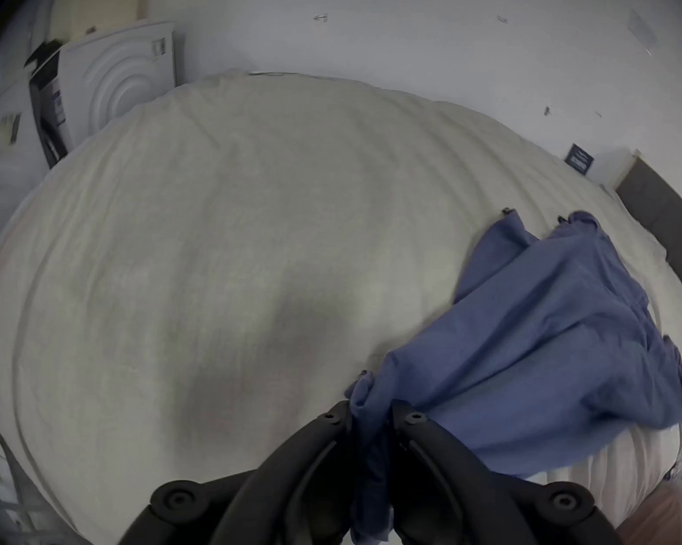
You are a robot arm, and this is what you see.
> Looking at this photo, what's the depth of the spot at pixel <485, 396> (cm)? Number only.
11.0
> Camera-to-spot at pixel <468, 330> range (cm)? Number only.
13.6
> Give me the depth of the spot at pixel <448, 487>. Use cm. Number only.
4.3
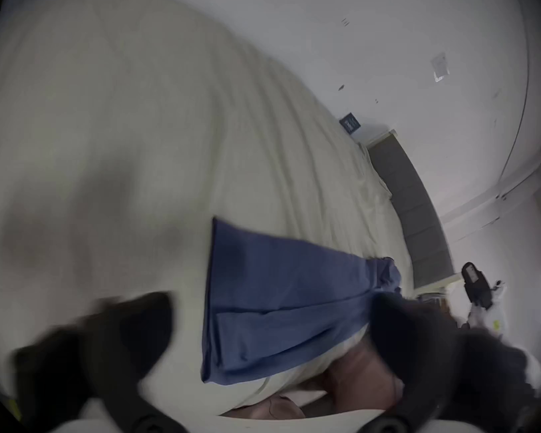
> Looking at this photo, what's the depth of the spot at pixel <396, 134> (cm)? Number only.
122.1
> Camera-to-spot at pixel <122, 78> range (cm)? Number only.
14.3
> Give me the depth of the spot at pixel <137, 101>. Use cm. Number only.
15.5
